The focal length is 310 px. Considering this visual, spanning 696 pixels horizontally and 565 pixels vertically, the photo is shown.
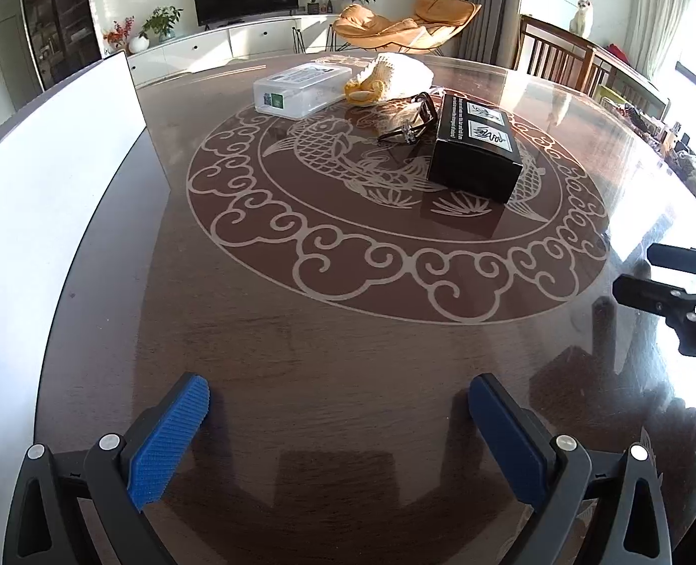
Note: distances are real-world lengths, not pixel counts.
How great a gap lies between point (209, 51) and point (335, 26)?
1182 millimetres

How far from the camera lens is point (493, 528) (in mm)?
79

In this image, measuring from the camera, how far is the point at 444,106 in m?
0.199

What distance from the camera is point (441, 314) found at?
0.441 feet

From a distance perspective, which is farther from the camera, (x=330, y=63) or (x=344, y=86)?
(x=330, y=63)

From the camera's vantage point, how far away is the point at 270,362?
119 millimetres

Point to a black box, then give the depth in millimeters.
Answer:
(474, 149), 162 millimeters

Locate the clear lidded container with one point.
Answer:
(298,90)

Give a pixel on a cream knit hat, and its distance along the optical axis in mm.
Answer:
(394, 77), 240 mm

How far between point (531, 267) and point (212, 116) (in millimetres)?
304

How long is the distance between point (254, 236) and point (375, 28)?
1.941 meters

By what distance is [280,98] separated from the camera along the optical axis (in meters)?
0.228

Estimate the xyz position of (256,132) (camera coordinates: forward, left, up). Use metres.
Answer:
(0.231, 0.076, 0.126)

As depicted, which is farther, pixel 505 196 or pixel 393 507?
pixel 505 196

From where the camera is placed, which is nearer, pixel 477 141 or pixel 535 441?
pixel 535 441

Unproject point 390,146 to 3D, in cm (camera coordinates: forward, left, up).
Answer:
(21.9, -3.3, 10.4)

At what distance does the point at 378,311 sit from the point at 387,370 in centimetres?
2.8

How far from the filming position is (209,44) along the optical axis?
176.6 centimetres

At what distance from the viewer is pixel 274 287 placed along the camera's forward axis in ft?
0.459

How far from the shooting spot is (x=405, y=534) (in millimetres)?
81
